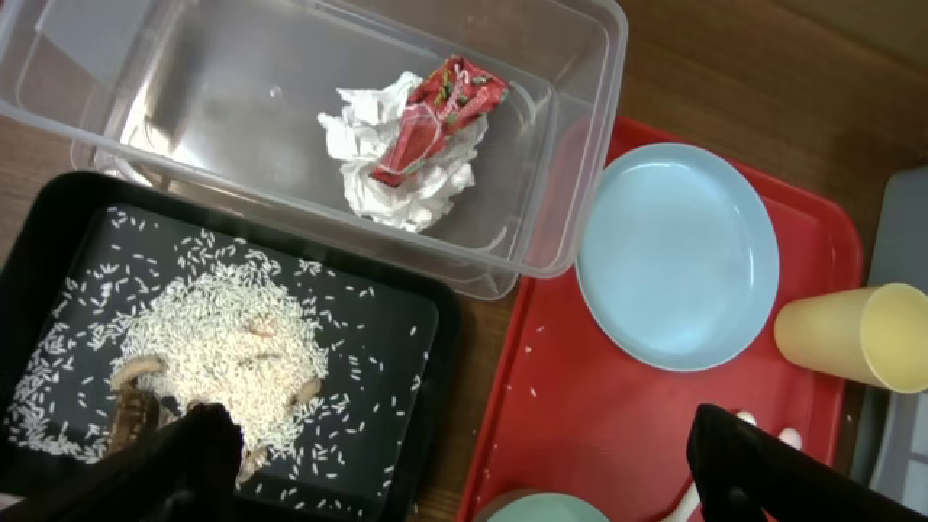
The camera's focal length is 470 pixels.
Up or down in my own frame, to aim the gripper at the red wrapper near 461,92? Move the gripper up.
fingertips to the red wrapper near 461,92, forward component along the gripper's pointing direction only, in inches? Still 11.6 inches.
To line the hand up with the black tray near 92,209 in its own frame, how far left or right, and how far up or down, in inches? You'd move 9.8 inches to the left and 1.3 inches down.
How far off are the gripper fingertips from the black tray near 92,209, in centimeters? Estimated at 33.5 centimeters.
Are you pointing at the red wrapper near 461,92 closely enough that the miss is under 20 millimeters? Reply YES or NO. NO
